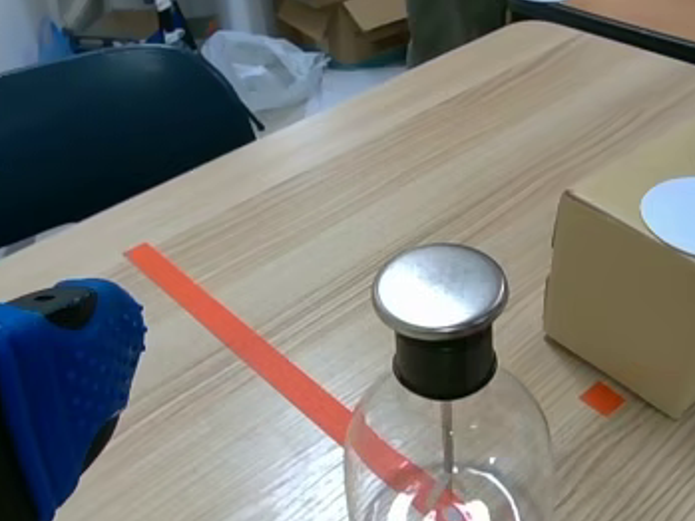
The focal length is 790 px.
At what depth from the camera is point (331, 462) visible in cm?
41.0

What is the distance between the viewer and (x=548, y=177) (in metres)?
0.605

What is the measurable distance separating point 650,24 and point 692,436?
55.3 centimetres

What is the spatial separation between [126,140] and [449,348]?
47.6 centimetres

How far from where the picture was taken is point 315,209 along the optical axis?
0.594 metres

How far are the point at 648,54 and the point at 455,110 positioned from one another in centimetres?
22.3

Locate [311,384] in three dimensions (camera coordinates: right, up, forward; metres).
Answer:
(-0.020, -0.072, 0.455)

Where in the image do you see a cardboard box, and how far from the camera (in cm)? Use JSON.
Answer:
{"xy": [652, 315], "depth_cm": 39.4}

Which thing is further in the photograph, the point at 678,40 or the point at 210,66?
the point at 678,40

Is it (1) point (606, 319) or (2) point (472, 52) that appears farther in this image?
(2) point (472, 52)

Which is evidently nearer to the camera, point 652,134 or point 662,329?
point 662,329

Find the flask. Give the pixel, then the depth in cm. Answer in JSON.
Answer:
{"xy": [443, 434], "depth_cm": 30.1}

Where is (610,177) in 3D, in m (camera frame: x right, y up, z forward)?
(0.140, 0.044, 0.411)

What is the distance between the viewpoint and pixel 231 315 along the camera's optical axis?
1.668 feet

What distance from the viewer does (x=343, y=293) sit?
1.690 ft

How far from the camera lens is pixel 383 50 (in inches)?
92.26

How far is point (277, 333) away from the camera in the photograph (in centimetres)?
49.1

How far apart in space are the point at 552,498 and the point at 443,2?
1.029m

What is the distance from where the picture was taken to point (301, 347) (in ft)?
1.573
